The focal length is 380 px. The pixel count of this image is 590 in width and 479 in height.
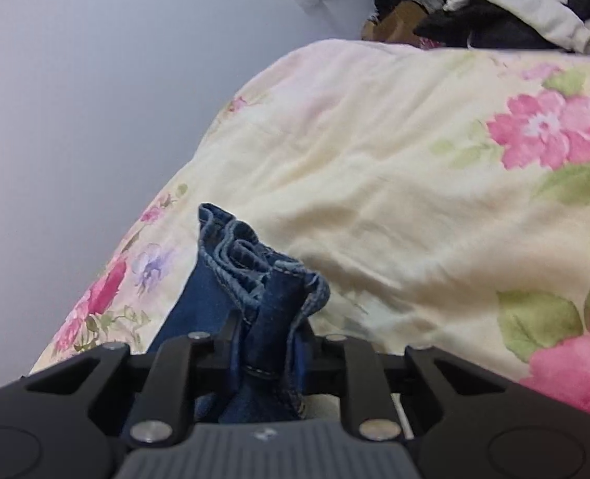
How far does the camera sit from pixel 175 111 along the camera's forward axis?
1653mm

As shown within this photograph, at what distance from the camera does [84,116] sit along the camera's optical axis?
149.3 cm

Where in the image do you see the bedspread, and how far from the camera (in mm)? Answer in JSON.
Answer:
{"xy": [427, 215], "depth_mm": 245}

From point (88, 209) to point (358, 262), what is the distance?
1.71 meters

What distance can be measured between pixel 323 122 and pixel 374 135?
90 mm

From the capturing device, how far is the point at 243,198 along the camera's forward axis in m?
0.44

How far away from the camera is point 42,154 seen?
1.47 m

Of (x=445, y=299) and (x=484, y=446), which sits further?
(x=445, y=299)

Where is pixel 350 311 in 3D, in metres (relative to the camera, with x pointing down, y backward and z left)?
(0.048, -0.258, -0.038)

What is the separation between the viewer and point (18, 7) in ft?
3.88

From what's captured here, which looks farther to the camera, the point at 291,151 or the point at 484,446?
the point at 291,151

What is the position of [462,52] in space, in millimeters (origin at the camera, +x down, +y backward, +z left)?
(-174, -315, -162)

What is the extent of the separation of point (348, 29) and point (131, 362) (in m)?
2.12

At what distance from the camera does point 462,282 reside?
0.670ft

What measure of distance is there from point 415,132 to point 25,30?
5.921 feet

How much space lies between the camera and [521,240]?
0.603ft

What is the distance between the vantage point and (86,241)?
168.8cm

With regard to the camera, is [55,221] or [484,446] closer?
[484,446]

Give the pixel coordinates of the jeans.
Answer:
(266,293)
